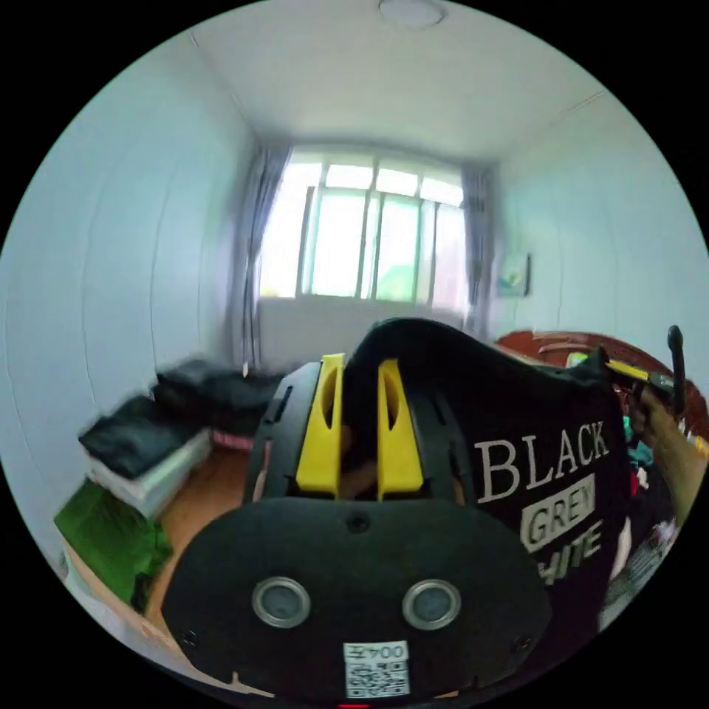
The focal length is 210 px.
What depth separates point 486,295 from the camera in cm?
257.0

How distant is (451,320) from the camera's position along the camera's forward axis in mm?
2690

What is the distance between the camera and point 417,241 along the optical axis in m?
2.43

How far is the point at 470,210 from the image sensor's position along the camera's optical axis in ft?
7.40

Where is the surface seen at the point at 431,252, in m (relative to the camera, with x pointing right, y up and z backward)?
(0.996, 1.486, -2.485)

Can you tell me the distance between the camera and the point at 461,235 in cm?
243.1

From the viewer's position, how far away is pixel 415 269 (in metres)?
2.53

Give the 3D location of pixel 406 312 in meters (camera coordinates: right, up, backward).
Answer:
(0.608, 0.630, -2.525)

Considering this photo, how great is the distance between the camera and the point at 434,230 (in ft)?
7.89

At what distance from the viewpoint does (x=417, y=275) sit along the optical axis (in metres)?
2.55

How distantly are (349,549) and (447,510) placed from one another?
0.03m

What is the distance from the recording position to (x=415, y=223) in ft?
7.75

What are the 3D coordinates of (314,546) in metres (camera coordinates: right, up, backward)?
(-0.011, -0.047, -0.040)
